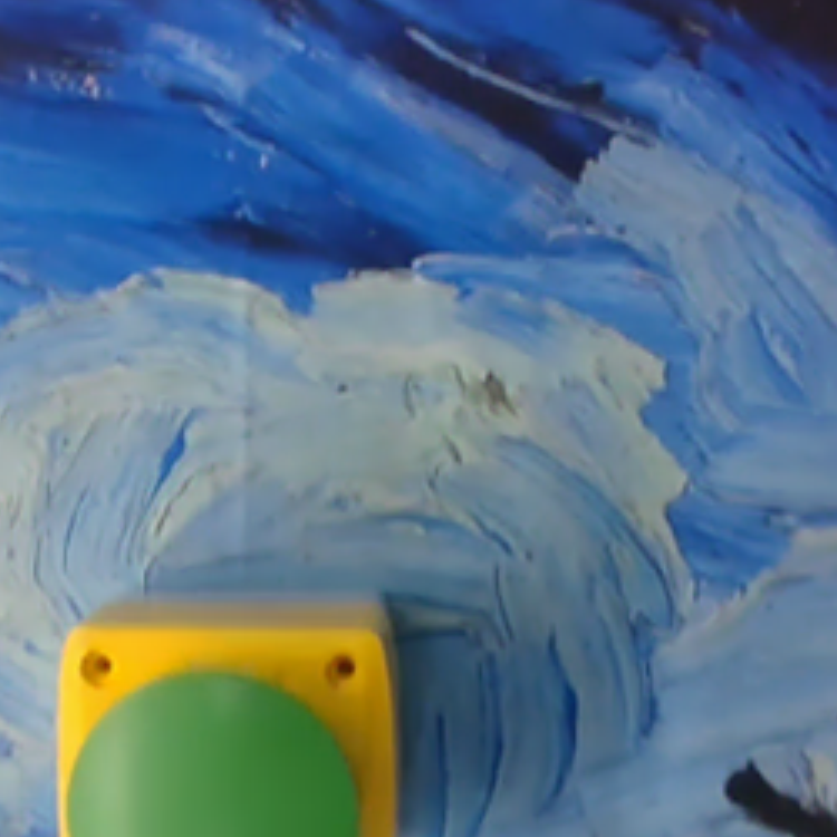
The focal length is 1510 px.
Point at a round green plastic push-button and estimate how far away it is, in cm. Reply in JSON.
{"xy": [212, 791], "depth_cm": 29.6}
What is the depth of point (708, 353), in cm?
36.2
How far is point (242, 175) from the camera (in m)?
0.37
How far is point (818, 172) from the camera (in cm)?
35.7
